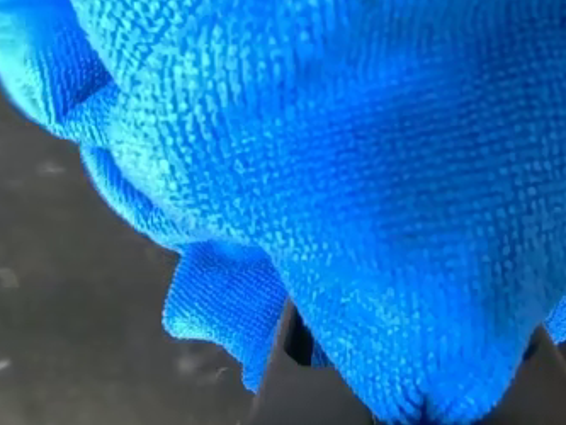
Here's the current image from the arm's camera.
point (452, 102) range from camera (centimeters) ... 6.1
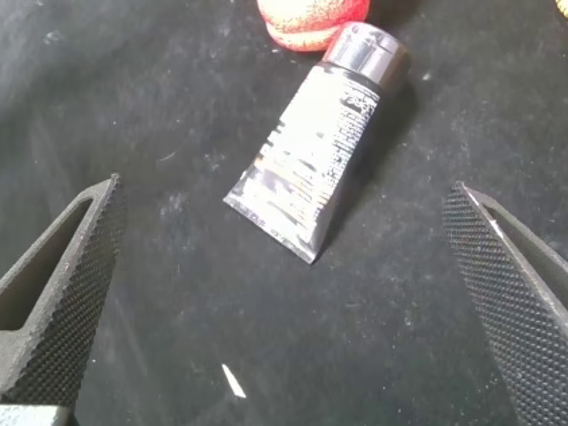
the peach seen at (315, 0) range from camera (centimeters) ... 26.3
